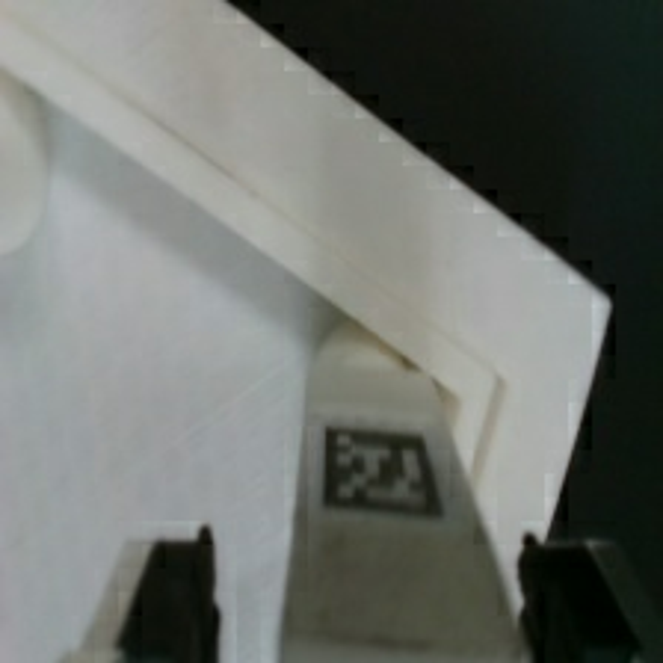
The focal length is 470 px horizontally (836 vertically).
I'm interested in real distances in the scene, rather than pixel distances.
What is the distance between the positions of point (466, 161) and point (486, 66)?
0.016 metres

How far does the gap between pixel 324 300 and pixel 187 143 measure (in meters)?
0.049

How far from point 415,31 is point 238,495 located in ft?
0.317

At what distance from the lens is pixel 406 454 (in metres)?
0.078

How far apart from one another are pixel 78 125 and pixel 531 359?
0.427 feet

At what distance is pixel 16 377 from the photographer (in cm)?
14.5

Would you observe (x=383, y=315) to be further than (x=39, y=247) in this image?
No

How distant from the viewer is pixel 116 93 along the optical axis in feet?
0.359

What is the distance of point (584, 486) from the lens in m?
0.152

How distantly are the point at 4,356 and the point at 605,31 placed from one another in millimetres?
188

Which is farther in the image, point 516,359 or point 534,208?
point 534,208

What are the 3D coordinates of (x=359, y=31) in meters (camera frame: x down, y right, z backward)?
(-0.048, 0.007, -0.134)

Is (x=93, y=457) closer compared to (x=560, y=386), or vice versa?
(x=560, y=386)

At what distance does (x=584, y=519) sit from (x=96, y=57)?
0.160m

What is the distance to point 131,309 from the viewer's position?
0.142 meters

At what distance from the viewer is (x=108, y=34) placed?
0.107 meters

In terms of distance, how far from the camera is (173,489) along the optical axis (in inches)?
5.88

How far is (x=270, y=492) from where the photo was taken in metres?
0.150

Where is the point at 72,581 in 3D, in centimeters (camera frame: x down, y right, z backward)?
(4.7, -8.6, -15.3)

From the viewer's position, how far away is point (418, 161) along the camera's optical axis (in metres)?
0.112

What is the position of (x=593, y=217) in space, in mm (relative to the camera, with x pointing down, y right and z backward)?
(-18, 78, -142)
